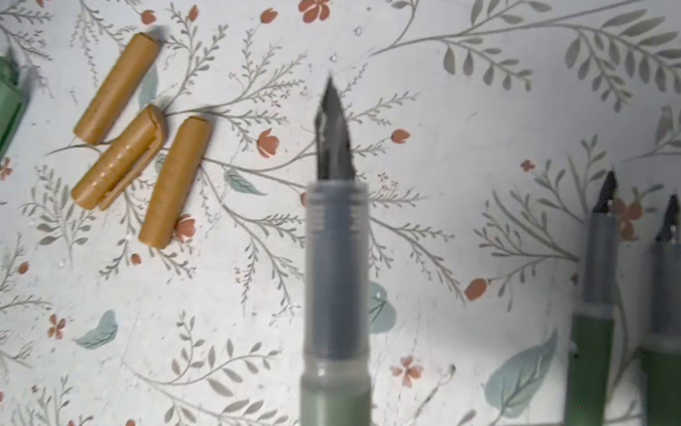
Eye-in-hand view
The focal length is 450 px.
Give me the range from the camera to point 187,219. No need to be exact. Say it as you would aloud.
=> Twenty-one centimetres.
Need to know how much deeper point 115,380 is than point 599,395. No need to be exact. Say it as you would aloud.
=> Seven centimetres.
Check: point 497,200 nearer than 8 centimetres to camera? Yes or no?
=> No.
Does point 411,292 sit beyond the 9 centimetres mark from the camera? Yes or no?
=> Yes.
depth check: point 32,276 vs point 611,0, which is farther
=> Point 32,276.
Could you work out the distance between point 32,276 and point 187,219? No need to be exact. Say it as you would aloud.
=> Ten centimetres.
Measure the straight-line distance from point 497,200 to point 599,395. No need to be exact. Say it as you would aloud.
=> Seven centimetres.
